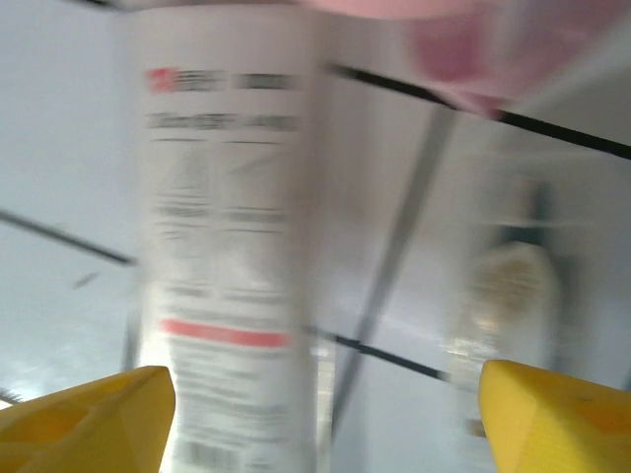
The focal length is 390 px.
what's the real distance point (118, 58) to point (214, 158)
Answer: 54 millimeters
How far off is point (503, 103) from whoever took this picture?
Answer: 129 millimeters
Range to point (177, 140)?
Answer: 153 millimeters
How far is point (226, 373) from where the picture was taken?
Answer: 173 millimeters
Need depth of point (132, 16) from the camera.
Answer: 146 millimeters
Tell me the distance from the viewpoint to point (214, 158).
Answer: 151 millimeters
Need depth of point (208, 174) from the camera.
Answer: 153 millimeters
